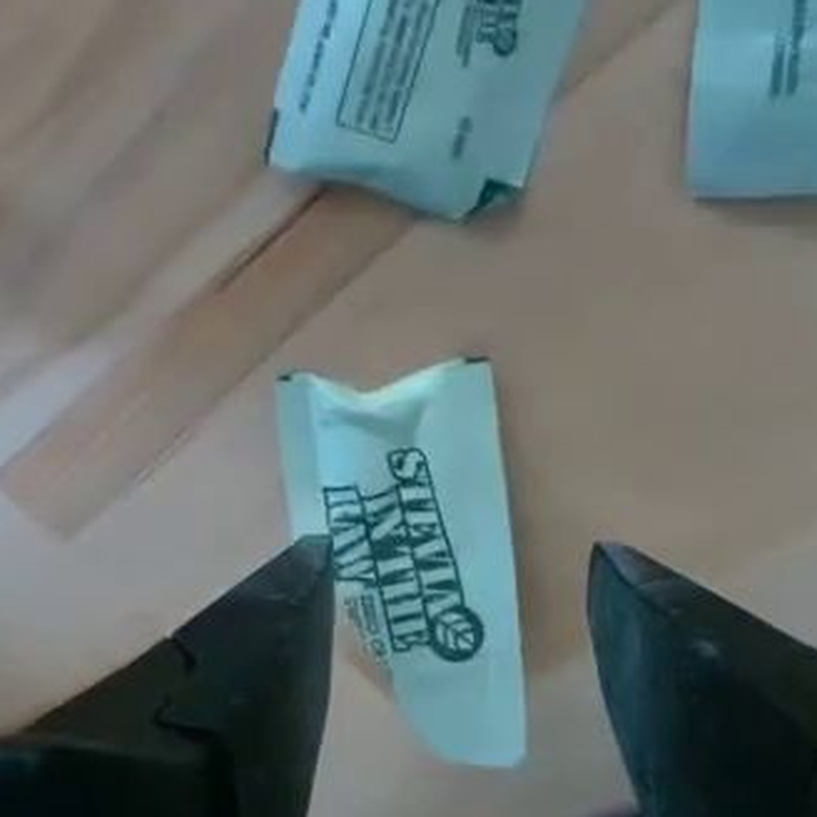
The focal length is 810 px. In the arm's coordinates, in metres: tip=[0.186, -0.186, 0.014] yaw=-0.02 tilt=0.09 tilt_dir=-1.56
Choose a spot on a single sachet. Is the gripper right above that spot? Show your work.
Single sachet: at (419, 559)
Where the gripper would land: (468, 542)
Offset right in the picture ≈ -0.008 m
Offset up in the picture ≈ -0.003 m
Picture right, in the arm's axes = (cos(yaw), sin(yaw)) = (cos(-0.02), sin(-0.02)) = (1.000, -0.020)
Picture up, in the arm's axes = (-sin(yaw), cos(yaw)) = (0.020, 1.000)
Move = offset right · picture right + offset up · picture up = -0.008 · (1.000, -0.020) + (-0.003) · (0.020, 1.000) = (-0.008, -0.003) m
Target = tip + move = (0.186, -0.186) + (-0.008, -0.003) = (0.178, -0.189) m
Length of the move = √((-0.008)² + (-0.003)²) = 0.009 m
Lined up (within 0.02 m)? 0.009 < 0.02, so yes
